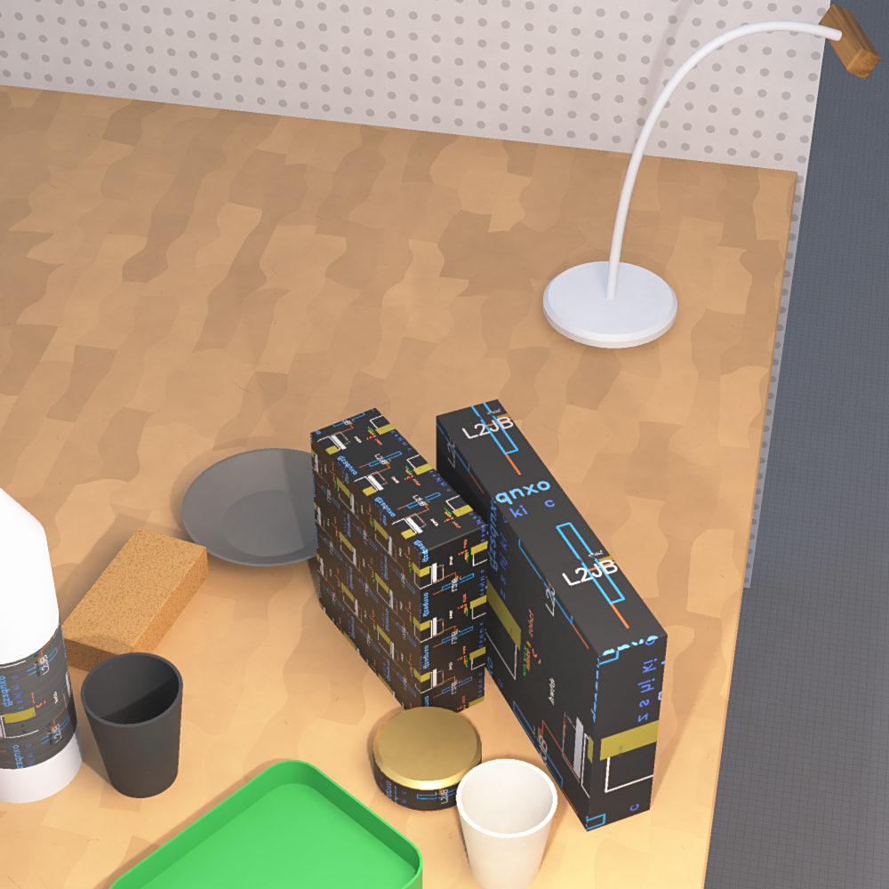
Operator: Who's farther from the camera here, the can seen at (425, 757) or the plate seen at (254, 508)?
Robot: the plate
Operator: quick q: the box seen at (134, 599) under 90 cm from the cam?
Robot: no
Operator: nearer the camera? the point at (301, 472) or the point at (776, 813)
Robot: the point at (301, 472)
